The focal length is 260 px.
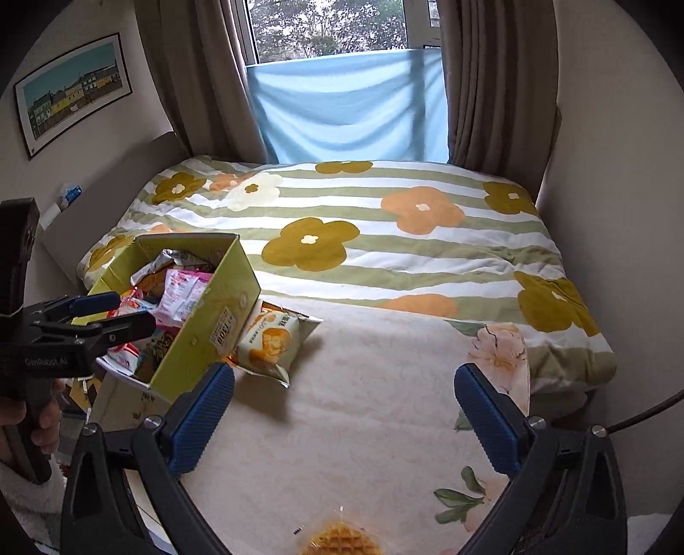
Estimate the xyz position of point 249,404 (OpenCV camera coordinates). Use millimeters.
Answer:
(-122, 148, 307)

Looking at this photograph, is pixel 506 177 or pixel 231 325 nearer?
pixel 231 325

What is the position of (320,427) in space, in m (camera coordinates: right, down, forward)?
(-0.026, 0.162, 0.284)

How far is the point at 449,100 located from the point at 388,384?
4.033 ft

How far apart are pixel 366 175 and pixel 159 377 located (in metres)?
1.008

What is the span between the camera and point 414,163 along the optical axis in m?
1.022

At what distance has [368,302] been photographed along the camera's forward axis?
584 millimetres

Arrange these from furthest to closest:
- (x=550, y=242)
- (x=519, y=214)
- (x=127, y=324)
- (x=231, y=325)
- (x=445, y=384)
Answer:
(x=519, y=214), (x=550, y=242), (x=231, y=325), (x=445, y=384), (x=127, y=324)

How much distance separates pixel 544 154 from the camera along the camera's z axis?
0.868 metres

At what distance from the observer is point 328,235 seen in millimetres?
799

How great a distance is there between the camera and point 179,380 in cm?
24.4

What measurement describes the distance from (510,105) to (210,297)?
55.32 inches

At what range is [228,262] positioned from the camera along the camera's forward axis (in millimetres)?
327

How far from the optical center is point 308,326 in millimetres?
350

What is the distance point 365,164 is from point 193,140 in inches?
43.42

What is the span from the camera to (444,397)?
0.290 metres

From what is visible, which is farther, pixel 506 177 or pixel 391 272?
pixel 506 177
